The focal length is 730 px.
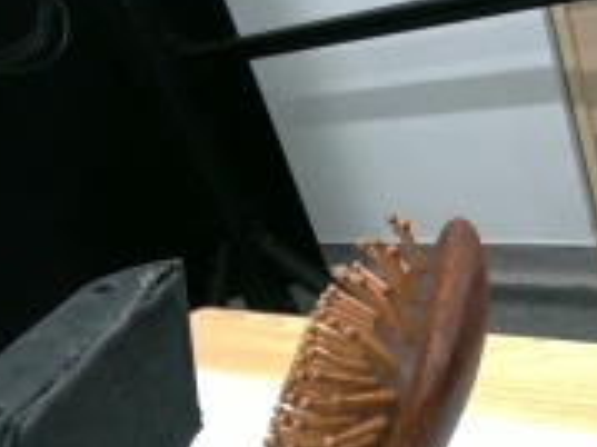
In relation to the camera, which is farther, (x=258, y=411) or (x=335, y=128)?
(x=335, y=128)

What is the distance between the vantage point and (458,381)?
0.150 m

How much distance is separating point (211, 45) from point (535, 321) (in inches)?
33.23

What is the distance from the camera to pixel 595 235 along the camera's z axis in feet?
4.761

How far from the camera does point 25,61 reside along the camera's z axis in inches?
57.43

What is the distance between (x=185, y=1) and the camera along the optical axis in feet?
4.806

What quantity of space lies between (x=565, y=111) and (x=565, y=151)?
8.6cm

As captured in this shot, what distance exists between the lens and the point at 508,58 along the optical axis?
1.358m

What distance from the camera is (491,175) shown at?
4.957 feet

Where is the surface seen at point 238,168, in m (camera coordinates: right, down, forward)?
(-0.120, -0.117, 1.608)

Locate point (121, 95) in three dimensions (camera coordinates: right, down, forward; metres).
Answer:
(-0.347, -0.260, 1.573)

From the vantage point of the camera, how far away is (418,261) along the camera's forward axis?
184 mm

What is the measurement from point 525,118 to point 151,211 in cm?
81.2

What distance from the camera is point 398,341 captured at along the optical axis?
0.549ft

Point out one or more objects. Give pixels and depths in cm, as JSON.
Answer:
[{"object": "hairbrush", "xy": [378, 425], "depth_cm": 15.7}]

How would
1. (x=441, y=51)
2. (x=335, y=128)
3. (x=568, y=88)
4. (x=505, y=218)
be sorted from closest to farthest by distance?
(x=568, y=88)
(x=441, y=51)
(x=505, y=218)
(x=335, y=128)

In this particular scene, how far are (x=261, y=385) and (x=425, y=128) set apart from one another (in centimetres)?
110.3

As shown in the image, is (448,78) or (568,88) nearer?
(568,88)
